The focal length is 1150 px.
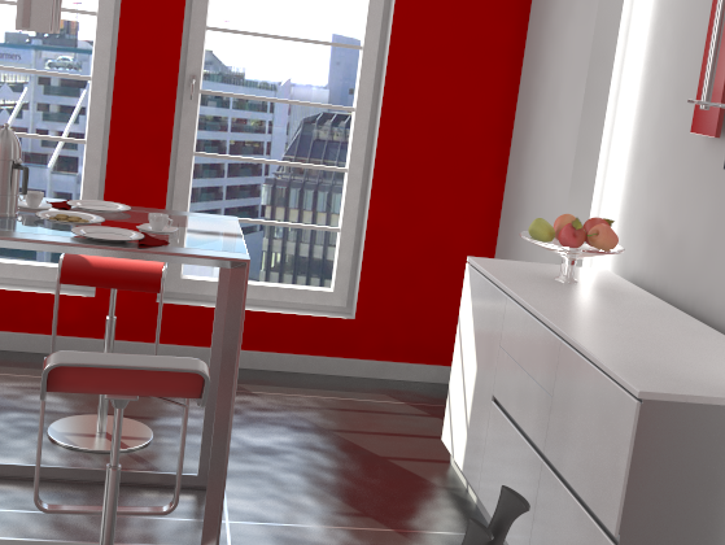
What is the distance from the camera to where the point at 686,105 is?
4350 mm

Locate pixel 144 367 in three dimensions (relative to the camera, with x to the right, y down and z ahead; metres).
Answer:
(-0.52, 0.23, 2.76)

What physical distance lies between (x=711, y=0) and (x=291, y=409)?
253 centimetres

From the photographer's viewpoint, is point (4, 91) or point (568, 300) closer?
point (568, 300)

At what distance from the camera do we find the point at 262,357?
19.1 feet

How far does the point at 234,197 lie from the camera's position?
579 cm

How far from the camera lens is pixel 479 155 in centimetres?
581

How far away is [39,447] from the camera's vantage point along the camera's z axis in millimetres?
3149

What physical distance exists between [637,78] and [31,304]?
9.98 feet

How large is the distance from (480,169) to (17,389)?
2.47 m

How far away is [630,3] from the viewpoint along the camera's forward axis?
16.3 feet

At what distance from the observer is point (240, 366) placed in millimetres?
5827

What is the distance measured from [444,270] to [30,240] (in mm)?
2970

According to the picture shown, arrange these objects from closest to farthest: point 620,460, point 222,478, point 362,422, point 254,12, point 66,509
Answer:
point 620,460
point 66,509
point 222,478
point 362,422
point 254,12

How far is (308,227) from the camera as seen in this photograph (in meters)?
5.88

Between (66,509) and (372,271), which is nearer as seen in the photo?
(66,509)

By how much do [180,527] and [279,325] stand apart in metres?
2.04

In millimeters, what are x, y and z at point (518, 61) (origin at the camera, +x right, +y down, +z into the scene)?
(782, -1059, 5746)

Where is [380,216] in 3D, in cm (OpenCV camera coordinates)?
(9, -29, 580)

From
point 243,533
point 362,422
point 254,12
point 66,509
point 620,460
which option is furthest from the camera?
point 254,12

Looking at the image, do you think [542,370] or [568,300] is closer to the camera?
[542,370]

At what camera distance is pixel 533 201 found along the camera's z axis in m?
5.40

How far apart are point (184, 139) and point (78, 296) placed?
0.93 meters
